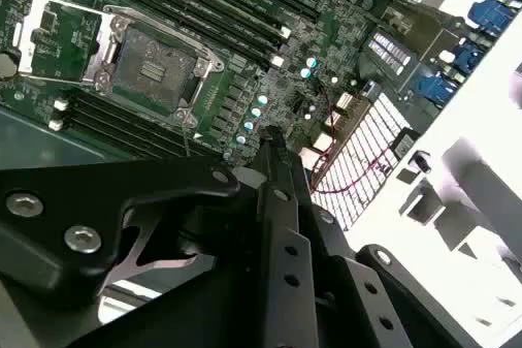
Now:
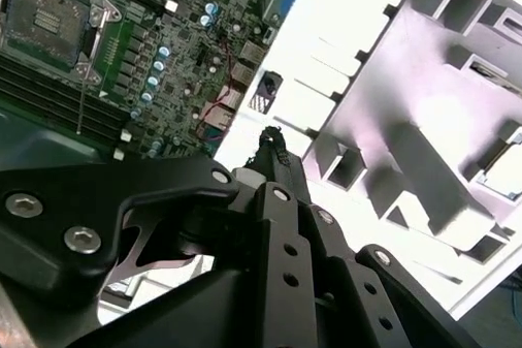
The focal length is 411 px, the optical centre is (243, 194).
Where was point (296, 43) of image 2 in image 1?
[449, 128]
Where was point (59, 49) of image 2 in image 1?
[161, 95]
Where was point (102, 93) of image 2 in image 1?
[197, 135]
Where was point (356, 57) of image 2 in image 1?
hidden
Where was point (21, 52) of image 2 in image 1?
[124, 98]
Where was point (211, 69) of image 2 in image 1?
[306, 116]
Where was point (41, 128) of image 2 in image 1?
hidden
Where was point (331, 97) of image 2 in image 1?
hidden
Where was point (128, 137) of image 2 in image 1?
hidden
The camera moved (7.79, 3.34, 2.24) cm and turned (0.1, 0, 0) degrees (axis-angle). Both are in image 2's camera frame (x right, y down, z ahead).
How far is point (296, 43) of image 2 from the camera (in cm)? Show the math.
Match in image 1: (449, 128)
Lens distortion: small
Without the rotation = (449, 128) rotated by (-0.1, 0, 0) degrees = (449, 129)
Disparity in x = 449 - 296 = 153 px
Pixels from centre = 449 - 243 = 206 px
Depth = (focal length * move right - pixels from centre * move ahead) / disparity = (411 * 7.79 - 206 * 2.24) / 153 = (3201.69 - 461.44) / 153 = 2740.25 / 153 = 17.9 cm
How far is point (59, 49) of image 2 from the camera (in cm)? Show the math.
Match in image 1: (161, 95)
Lens distortion: small
Without the rotation = (161, 95) rotated by (-0.1, 0, 0) degrees = (161, 96)
Disparity in x = 161 - 59 = 102 px
Pixels from centre = 161 - 243 = -82 px
Depth = (focal length * move right - pixels from centre * move ahead) / disparity = (411 * 7.79 - (-82) * 2.24) / 102 = (3201.69 - (-183.68)) / 102 = 3385.37 / 102 = 33.2 cm
